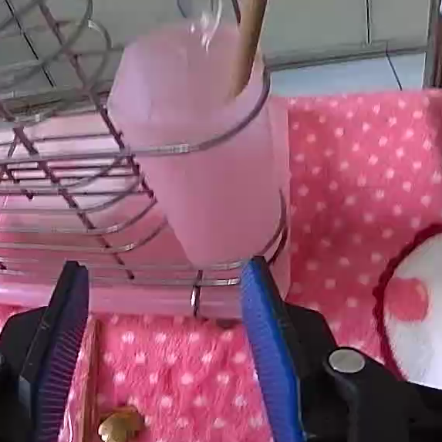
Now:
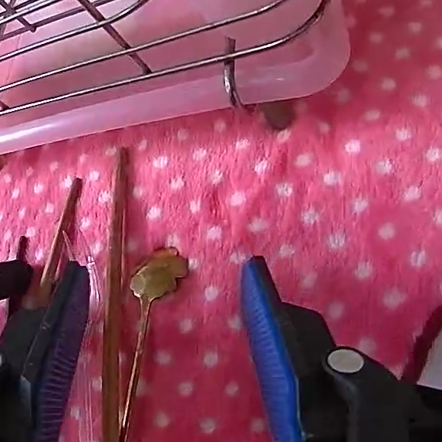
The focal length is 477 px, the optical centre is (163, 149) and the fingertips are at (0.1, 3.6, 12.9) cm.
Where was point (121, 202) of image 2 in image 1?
[94, 365]
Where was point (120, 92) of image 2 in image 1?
[105, 287]
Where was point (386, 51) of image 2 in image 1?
[318, 279]
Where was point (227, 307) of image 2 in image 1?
out of view
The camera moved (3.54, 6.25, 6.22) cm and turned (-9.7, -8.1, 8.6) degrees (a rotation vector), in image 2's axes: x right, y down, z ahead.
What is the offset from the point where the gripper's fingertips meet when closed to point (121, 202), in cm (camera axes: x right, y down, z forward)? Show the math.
Match in image 1: (94, 365)
Lens distortion: too large to triangulate
Estimated depth ≈ 23.8 cm
Right of the camera = (x − centre x) × depth ÷ focal length = (121 − 163) × 23.8 ÷ 477 = -2.1 cm
Down from the camera = (y − centre y) × depth ÷ focal length = (202 − 149) × 23.8 ÷ 477 = 2.6 cm
Offset = (right, down, depth) − fingertips = (-2.1, 2.6, 23.8) − (0.1, 3.6, 12.9) = (-2.2, -1.0, 10.9) cm
Between the fingers? no
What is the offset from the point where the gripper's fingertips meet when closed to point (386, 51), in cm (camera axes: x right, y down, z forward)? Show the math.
Match in image 1: (318, 279)
Lens distortion: too large to triangulate
Estimated depth ≈ 20.5 cm
Right of the camera ≈ 10.5 cm
Down from the camera ≈ -4.6 cm
Offset = (right, down, depth) − fingertips = (10.5, -4.6, 20.5) − (0.1, 3.6, 12.9) = (10.4, -8.2, 7.6) cm
Between the fingers? no
